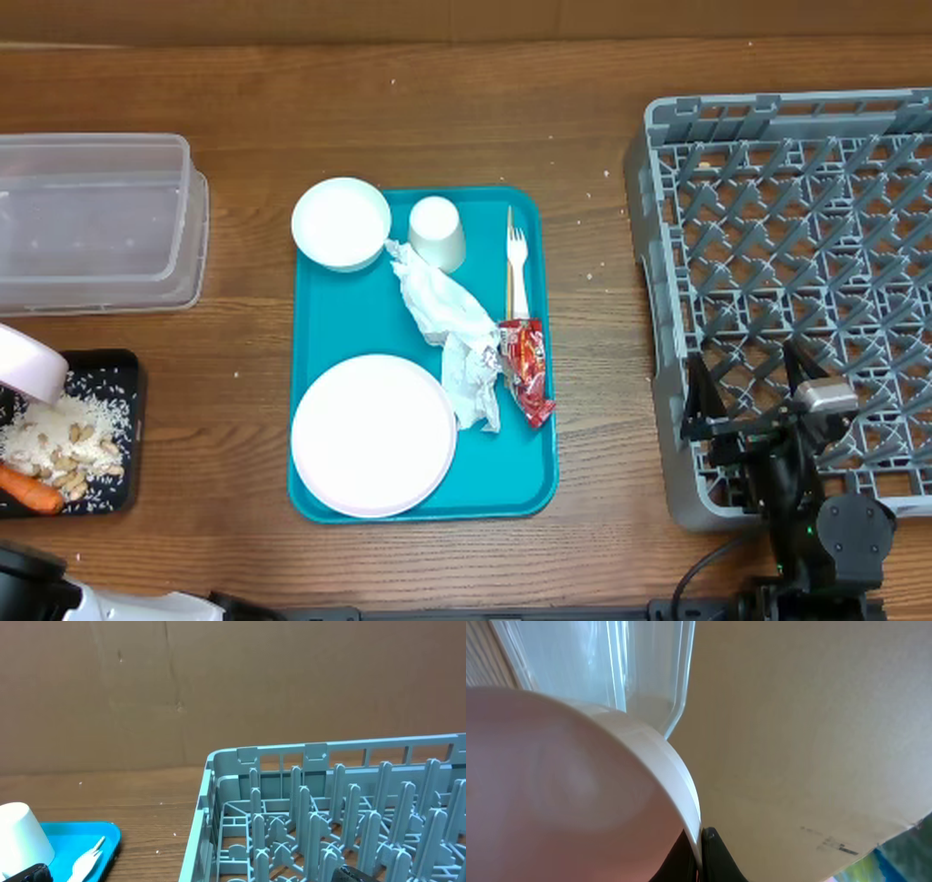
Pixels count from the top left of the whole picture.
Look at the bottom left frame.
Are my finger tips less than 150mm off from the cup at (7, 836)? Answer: Nope.
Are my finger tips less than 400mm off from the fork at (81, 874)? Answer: Yep.
